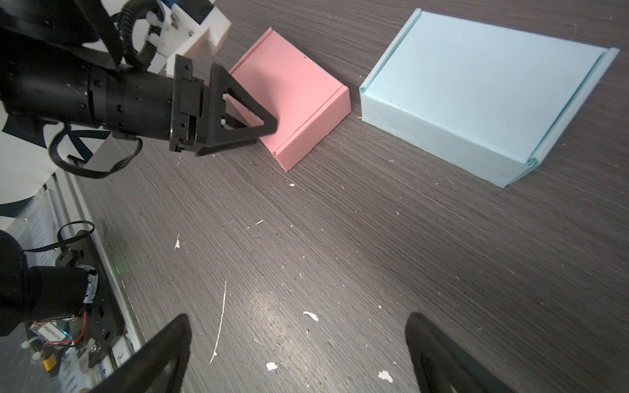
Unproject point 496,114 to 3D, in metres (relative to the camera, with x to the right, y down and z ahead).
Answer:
(0.155, -0.062, 0.173)

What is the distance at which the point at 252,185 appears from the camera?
0.287 m

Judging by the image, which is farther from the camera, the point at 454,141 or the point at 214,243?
the point at 214,243

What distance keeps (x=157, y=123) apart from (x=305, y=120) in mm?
140

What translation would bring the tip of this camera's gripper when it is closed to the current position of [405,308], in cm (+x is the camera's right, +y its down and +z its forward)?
(9.3, 4.0, 9.7)

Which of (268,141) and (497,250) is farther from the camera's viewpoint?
(268,141)

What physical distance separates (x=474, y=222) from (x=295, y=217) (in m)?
0.170

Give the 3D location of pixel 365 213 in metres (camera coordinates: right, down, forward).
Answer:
(0.067, 0.014, 0.227)

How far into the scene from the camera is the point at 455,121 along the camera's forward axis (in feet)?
0.600

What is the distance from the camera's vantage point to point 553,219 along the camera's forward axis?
0.175m

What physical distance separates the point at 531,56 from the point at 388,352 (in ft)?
0.836

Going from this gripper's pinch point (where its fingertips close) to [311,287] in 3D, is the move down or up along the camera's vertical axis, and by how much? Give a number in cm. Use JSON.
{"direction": "down", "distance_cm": 3.4}

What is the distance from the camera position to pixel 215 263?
272 mm

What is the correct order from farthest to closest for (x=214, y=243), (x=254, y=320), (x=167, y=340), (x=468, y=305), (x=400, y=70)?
(x=214, y=243) → (x=254, y=320) → (x=400, y=70) → (x=468, y=305) → (x=167, y=340)

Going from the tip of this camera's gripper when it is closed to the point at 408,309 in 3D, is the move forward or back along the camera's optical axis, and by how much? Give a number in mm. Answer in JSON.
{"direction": "forward", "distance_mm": 97}

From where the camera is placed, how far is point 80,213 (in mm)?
403

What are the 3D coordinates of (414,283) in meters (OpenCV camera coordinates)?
(0.101, 0.070, 0.195)

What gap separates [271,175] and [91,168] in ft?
1.344

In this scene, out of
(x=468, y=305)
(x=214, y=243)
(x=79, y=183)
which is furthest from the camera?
(x=79, y=183)

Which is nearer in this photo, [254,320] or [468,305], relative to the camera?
[468,305]

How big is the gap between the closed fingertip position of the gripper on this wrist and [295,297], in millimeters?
140

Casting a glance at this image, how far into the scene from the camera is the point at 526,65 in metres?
0.175

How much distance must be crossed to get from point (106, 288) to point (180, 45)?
323 millimetres

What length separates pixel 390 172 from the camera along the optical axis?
230 millimetres

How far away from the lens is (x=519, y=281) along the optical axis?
0.171m

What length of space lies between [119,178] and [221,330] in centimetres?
32.9

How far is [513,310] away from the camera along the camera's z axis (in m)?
0.168
